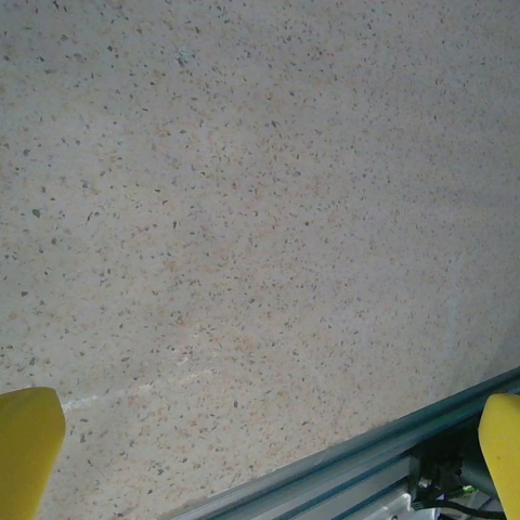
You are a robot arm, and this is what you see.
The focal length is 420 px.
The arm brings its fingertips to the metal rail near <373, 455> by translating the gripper 0.099 m right, 0.274 m down and 0.205 m forward.
